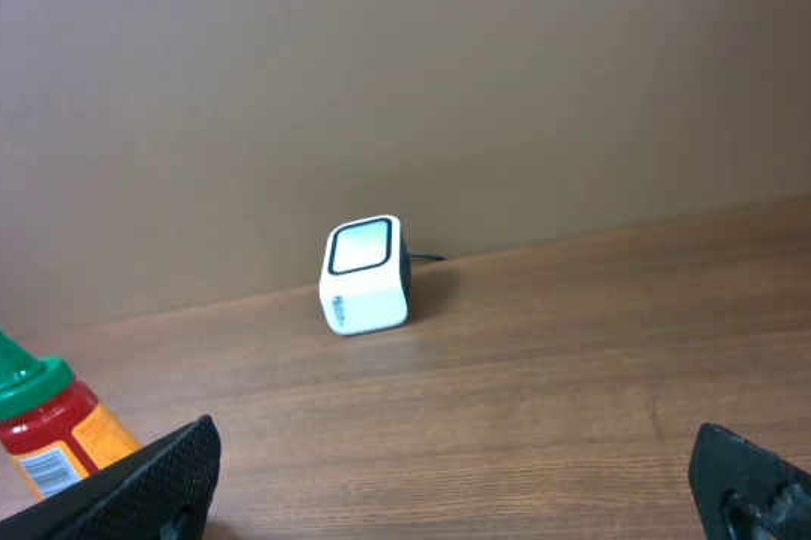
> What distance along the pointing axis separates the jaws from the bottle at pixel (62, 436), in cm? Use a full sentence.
Moving straight along its axis, the tool tip reaches the level of the bottle at pixel (62, 436) after 12.5 centimetres.
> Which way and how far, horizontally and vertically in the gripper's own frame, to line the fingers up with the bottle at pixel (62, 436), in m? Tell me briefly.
Go 0.211 metres to the left and 0.119 metres down.
